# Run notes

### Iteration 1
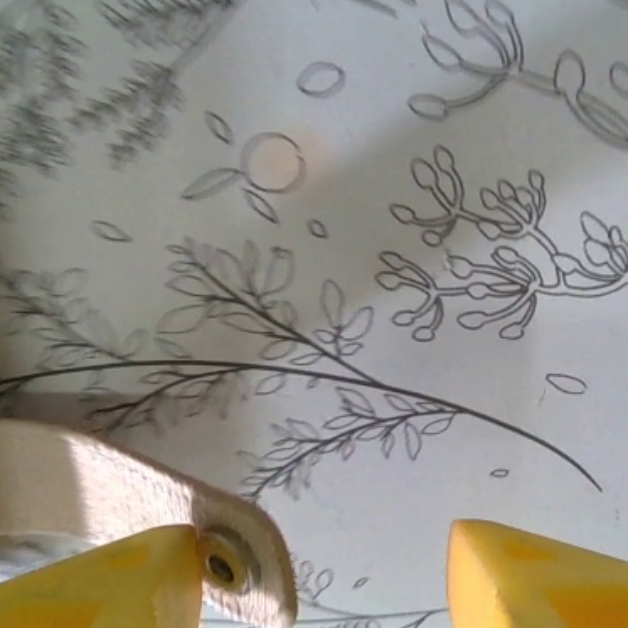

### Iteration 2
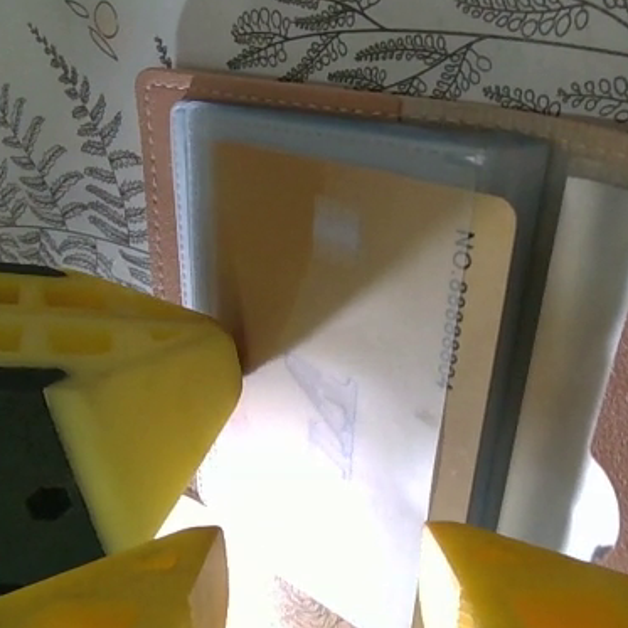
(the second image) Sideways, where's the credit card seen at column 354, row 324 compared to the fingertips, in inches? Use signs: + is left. -0.2
